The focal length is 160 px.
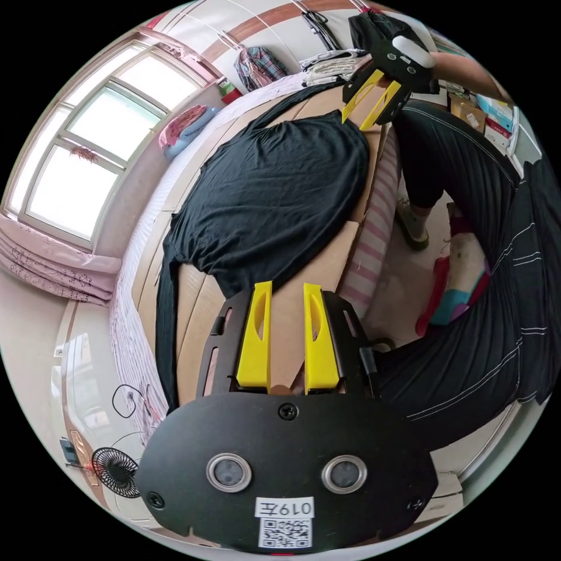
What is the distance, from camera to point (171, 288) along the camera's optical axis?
0.516 m

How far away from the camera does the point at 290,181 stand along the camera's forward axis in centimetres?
35.5

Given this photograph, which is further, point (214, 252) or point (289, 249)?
point (214, 252)

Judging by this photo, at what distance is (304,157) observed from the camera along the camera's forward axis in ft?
1.150

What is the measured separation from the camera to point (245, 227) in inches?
15.18

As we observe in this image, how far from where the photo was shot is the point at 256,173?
426 millimetres

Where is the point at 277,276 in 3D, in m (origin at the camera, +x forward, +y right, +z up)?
(0.301, -0.010, 0.015)

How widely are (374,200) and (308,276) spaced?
0.221m

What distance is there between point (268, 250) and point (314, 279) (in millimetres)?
116

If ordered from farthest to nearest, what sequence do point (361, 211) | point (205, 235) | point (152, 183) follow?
1. point (152, 183)
2. point (205, 235)
3. point (361, 211)

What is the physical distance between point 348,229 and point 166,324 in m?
0.626

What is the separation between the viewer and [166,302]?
1.714 ft

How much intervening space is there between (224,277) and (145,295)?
0.728m

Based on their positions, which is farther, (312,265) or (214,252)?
(214,252)

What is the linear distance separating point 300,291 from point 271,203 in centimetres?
22.9

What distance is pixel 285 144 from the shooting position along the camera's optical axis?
15.76 inches

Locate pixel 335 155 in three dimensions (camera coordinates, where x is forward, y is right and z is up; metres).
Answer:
(0.308, 0.124, 0.304)

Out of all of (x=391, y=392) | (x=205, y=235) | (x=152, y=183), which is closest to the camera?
(x=391, y=392)

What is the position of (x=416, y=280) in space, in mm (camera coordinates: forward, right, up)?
(817, 823, 22)

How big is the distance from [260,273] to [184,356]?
1.137 feet

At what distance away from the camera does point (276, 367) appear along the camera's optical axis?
0.857 ft

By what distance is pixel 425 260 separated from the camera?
80.3 centimetres

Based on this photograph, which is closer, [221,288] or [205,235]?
[221,288]
